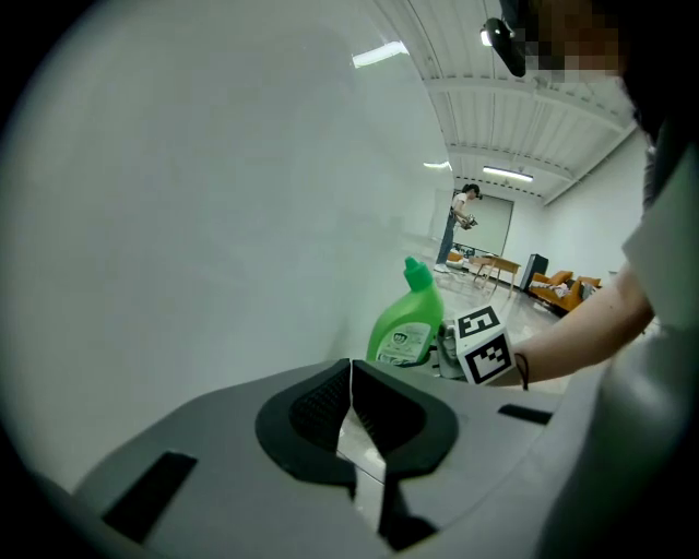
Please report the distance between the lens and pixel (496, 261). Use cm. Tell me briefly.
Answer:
The camera sees pixel (496, 261) at a depth of 176.8cm.
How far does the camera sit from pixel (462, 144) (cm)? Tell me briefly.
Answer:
The depth of pixel (462, 144) is 269.1cm.
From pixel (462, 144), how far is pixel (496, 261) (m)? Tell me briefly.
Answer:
Measured point to point, pixel (462, 144) and pixel (496, 261) are 3.057m apart.
